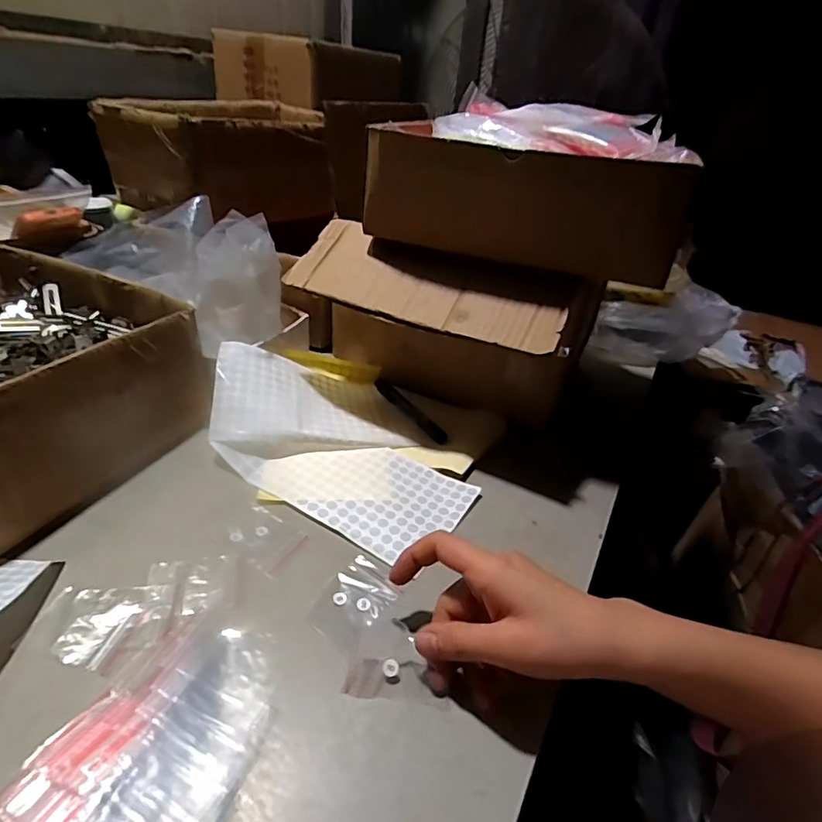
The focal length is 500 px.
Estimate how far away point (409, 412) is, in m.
0.59
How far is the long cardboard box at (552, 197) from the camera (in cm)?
48.2
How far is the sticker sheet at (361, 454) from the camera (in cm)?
50.3
